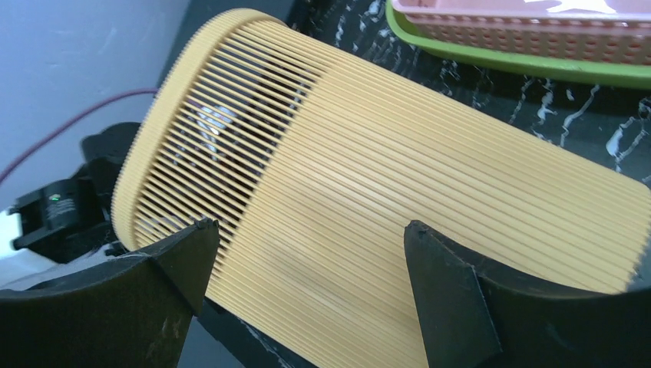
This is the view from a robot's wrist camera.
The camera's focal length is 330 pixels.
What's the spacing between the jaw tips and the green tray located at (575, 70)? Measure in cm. 27.9
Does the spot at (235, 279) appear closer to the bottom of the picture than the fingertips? Yes.
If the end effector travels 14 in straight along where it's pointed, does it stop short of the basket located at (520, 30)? No.
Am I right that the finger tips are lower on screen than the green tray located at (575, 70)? Yes.
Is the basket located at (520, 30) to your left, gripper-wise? No.
